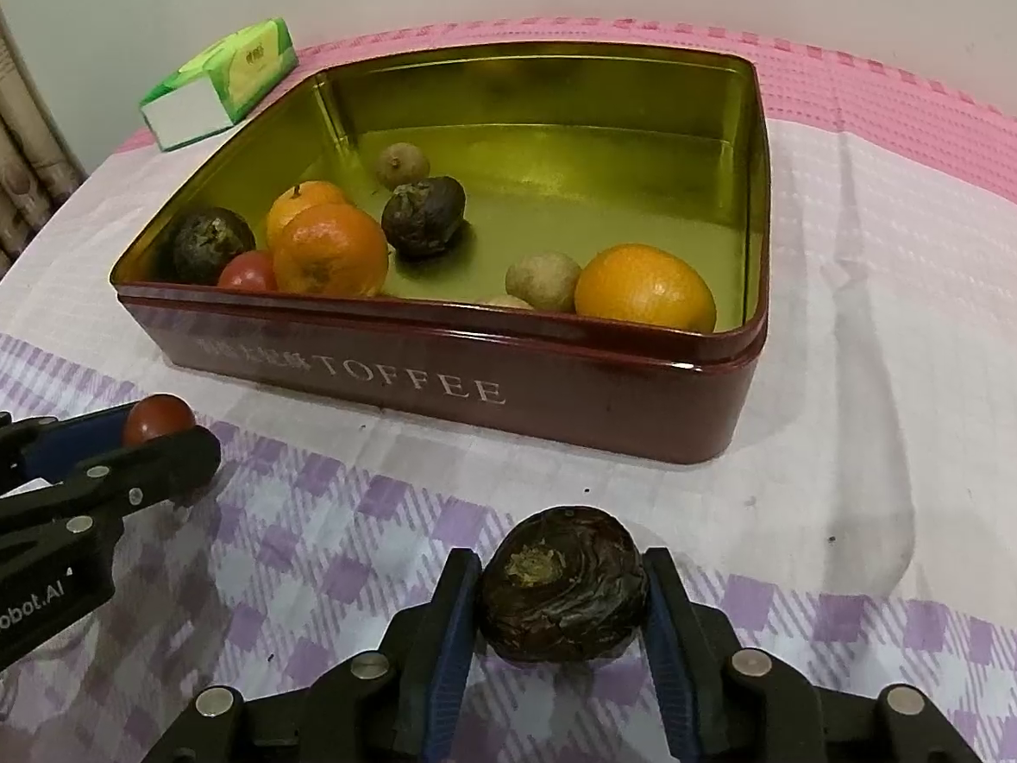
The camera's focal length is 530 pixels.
<question>Planning a pinch grasp: is the dark wrinkled fruit near 562,590 narrower than the 0.06 meters finger gap?
A) Yes
B) No</question>
<answer>A</answer>
<question>Which of these two is further from the camera: the dark wrinkled fruit near 562,590, the orange near 635,283?
A) the dark wrinkled fruit
B) the orange</question>
<answer>B</answer>
<question>I want to know how far the tomato near 247,271 is from the camera.
A) 0.17 meters
B) 0.30 meters</question>
<answer>A</answer>
<question>For the log: distance between the orange near 635,283 and the dark wrinkled fruit near 562,590?
A) 0.05 meters
B) 0.02 meters
C) 0.08 meters
D) 0.03 meters</question>
<answer>C</answer>
